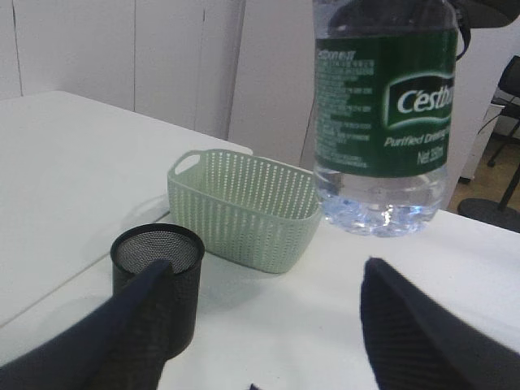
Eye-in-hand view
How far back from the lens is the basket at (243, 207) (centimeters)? about 47.3 cm
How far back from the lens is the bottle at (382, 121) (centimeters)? about 15.5 cm
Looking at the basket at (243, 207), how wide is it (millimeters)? about 199 mm
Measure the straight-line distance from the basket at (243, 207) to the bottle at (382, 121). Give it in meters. about 0.330 m
